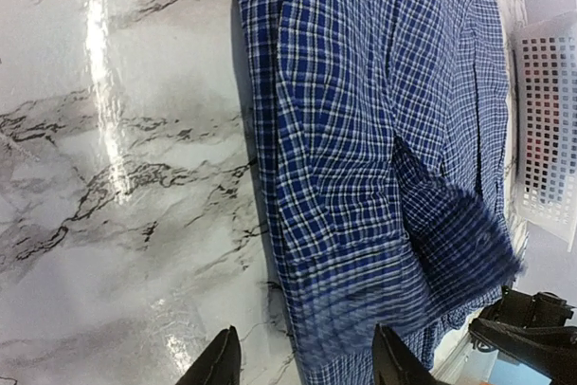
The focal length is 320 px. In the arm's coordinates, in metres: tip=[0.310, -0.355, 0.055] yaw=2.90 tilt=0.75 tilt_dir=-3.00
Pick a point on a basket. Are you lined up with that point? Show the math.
Basket: pixel (549, 47)
Going straight down, the gripper lands at: (236, 291)
Offset right in the picture ≈ 0.391 m
Offset up in the picture ≈ 0.170 m
Picture right, in the arm's axes = (cos(yaw), sin(yaw)) = (cos(2.90), sin(2.90)) = (-0.971, 0.239)
Picture up, in the arm's axes = (-sin(yaw), cos(yaw)) = (-0.239, -0.971)
Move = offset right × picture right + offset up × picture up = 0.391 × (-0.971, 0.239) + 0.170 × (-0.239, -0.971) = (-0.420, -0.072) m
Goal = tip + move = (0.310, -0.355) + (-0.420, -0.072) = (-0.110, -0.427) m
Length of the move = √((-0.420)² + (-0.072)²) = 0.426 m
Lined up (within 0.02 m)? 0.426 ≥ 0.02, so no
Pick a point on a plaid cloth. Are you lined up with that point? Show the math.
Plaid cloth: pixel (376, 53)
Going straight down, the gripper lands at: (236, 291)
Offset right in the picture ≈ 0.077 m
Offset up in the picture ≈ 0.102 m
Picture right, in the arm's axes = (cos(yaw), sin(yaw)) = (cos(2.90), sin(2.90)) = (-0.971, 0.239)
Picture up, in the arm's axes = (-sin(yaw), cos(yaw)) = (-0.239, -0.971)
Move = offset right × picture right + offset up × picture up = 0.077 × (-0.971, 0.239) + 0.102 × (-0.239, -0.971) = (-0.099, -0.081) m
Goal = tip + move = (0.310, -0.355) + (-0.099, -0.081) = (0.211, -0.436) m
Length of the move = √((-0.099)² + (-0.081)²) = 0.128 m
Lined up (within 0.02 m)? 0.128 ≥ 0.02, so no
